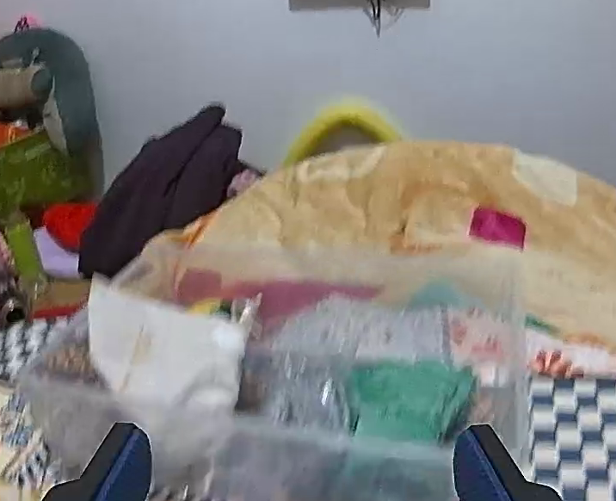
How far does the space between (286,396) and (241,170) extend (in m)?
0.855

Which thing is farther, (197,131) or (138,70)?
(138,70)

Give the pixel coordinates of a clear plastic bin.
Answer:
[504, 293]

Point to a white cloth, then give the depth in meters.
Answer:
(160, 344), 0.306 meters

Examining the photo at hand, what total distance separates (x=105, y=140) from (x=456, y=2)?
1.308 meters

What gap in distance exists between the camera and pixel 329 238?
2.688 ft

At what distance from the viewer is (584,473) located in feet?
0.811

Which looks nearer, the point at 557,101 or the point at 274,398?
the point at 274,398

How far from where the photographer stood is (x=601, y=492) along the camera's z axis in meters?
0.232

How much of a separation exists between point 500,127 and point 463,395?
55.46 inches

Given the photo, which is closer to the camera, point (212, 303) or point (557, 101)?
point (212, 303)

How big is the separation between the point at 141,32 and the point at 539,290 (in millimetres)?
1559

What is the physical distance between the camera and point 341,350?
373 millimetres

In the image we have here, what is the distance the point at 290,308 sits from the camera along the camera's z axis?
0.382 m

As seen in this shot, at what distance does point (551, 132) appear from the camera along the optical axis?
4.879ft

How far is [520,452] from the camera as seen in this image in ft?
0.599

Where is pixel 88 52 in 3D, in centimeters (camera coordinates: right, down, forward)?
(-78.6, -73.5, 172.4)

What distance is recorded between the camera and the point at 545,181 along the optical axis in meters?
0.809

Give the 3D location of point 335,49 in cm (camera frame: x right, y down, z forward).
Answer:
(8.3, -61.6, 154.9)
